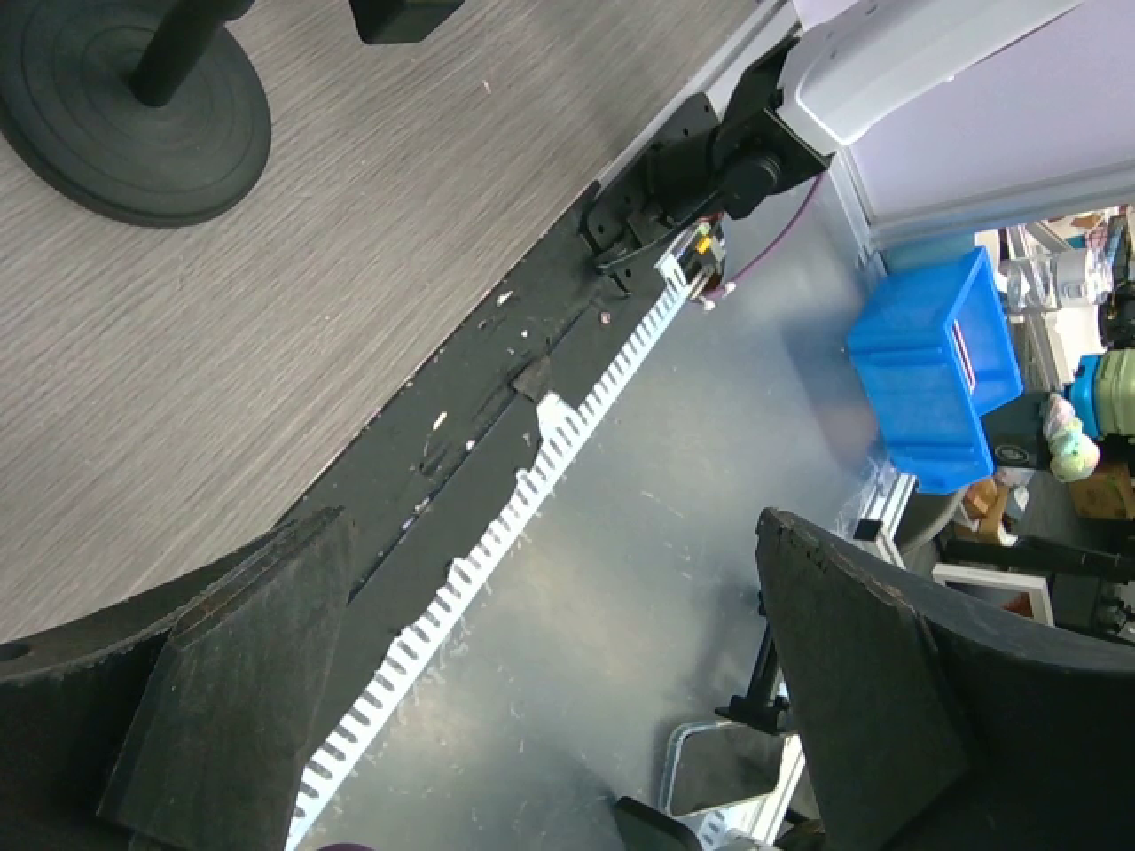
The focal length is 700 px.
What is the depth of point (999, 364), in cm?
82.8
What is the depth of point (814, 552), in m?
0.12
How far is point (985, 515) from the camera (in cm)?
318.1
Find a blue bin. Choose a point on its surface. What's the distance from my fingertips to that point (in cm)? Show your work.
Where the fingertips would meet: at (553, 514), depth ≈ 14.9 cm
Blue bin: at (905, 353), depth ≈ 72.7 cm
Ahead = object depth - fingertip depth = 72.7 - 14.9 = 57.8 cm
Right of the fingertips ≈ 35.6 cm
Down from the fingertips ≈ -9.8 cm
Total distance = sqrt(ahead^2 + right^2 + down^2) = sqrt(57.8^2 + 35.6^2 + (-9.8)^2) = 68.6 cm
